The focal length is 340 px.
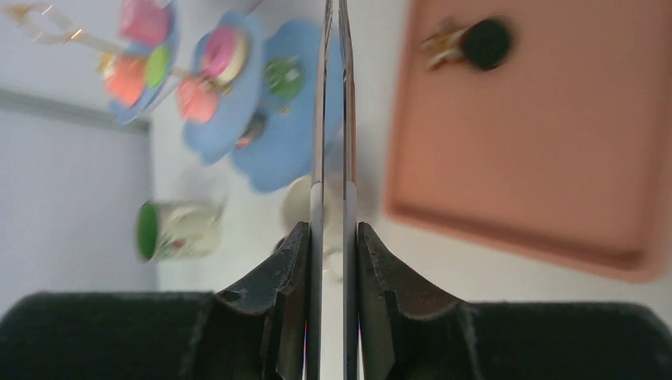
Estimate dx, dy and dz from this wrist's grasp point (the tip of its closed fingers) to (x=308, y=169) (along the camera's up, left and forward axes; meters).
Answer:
(0.046, 0.040, 0.328)

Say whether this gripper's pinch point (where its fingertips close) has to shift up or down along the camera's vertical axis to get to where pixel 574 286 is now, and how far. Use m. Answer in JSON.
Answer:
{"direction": "down", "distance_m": 0.063}

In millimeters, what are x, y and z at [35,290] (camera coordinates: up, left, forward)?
(-196, 594, 661)

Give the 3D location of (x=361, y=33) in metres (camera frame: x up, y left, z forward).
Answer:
(0.206, -0.030, 0.448)

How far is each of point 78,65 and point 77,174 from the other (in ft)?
0.804

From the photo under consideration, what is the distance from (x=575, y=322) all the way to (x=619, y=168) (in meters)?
0.294

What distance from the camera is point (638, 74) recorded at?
9.98 inches

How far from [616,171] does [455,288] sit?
17.1 cm

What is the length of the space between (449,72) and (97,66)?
0.696 metres

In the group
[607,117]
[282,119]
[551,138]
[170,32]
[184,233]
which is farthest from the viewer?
[184,233]

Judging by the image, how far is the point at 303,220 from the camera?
0.398 m

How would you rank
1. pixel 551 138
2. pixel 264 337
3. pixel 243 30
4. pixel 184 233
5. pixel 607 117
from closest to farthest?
pixel 264 337, pixel 607 117, pixel 551 138, pixel 243 30, pixel 184 233

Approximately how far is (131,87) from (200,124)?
12.0 centimetres

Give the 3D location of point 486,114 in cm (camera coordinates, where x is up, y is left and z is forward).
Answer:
(7.2, -14.1, 32.3)

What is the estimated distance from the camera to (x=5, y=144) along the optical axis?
68.4 centimetres

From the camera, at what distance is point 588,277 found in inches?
10.79

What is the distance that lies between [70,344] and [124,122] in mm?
423

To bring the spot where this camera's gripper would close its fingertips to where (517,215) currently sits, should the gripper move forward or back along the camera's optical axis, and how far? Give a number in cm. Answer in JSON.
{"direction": "forward", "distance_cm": 14.9}

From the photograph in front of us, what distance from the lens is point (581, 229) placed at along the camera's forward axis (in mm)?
268

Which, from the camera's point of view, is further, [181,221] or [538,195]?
[181,221]

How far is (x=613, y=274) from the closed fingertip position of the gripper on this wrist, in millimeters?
218

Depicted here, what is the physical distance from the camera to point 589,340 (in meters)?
0.032

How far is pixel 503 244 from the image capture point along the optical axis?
0.927 feet

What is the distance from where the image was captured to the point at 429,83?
0.363 metres

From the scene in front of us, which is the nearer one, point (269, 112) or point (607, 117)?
point (607, 117)

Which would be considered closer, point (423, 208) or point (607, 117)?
point (607, 117)

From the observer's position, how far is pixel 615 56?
0.862 ft
